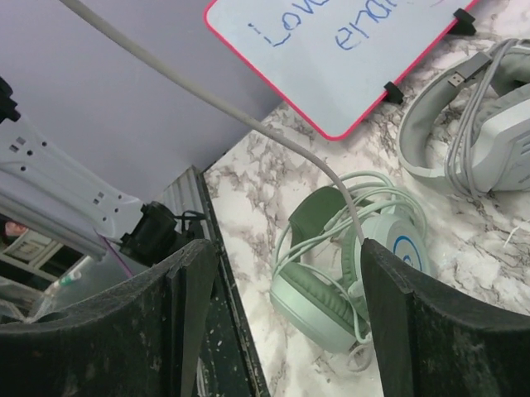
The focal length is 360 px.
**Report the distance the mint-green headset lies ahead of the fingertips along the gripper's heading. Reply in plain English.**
About 4.9 centimeters.

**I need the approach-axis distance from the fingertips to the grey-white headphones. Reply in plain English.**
About 15.1 centimeters.

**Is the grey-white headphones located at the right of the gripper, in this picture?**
yes

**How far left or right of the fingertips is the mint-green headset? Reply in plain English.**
2.8 centimeters right to line up with the mint-green headset.

